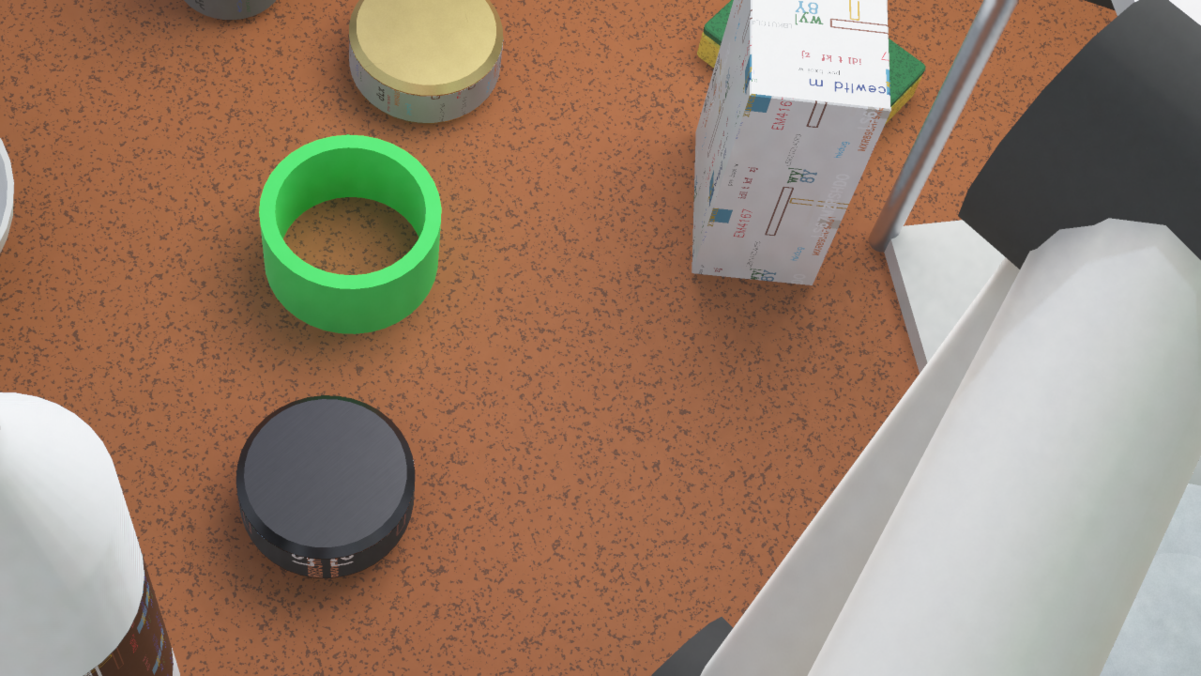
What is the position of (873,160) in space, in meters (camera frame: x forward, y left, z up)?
(1.007, -0.156, 0.102)

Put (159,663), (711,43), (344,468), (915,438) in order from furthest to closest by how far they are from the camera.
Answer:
1. (711,43)
2. (344,468)
3. (159,663)
4. (915,438)

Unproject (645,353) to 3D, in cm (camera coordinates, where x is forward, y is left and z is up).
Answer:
(93.2, -2.4, -0.8)

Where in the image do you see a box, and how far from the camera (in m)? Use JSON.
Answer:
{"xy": [786, 134], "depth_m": 0.838}

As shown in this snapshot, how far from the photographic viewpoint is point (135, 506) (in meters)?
0.860

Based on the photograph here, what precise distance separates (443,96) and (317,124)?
0.244 ft

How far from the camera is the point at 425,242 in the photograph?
0.892 m

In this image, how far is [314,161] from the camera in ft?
3.000

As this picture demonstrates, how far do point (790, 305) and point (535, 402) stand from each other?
152 millimetres

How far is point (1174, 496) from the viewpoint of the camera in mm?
374

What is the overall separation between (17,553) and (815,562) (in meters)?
0.261

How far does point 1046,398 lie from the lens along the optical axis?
36.9cm

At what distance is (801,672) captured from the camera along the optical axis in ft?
1.800

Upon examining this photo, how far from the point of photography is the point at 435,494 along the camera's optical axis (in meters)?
0.881

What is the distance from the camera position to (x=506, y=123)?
3.247ft

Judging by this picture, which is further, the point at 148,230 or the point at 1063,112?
the point at 148,230

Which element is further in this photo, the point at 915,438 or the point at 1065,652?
the point at 915,438

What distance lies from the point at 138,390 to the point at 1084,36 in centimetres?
59.3
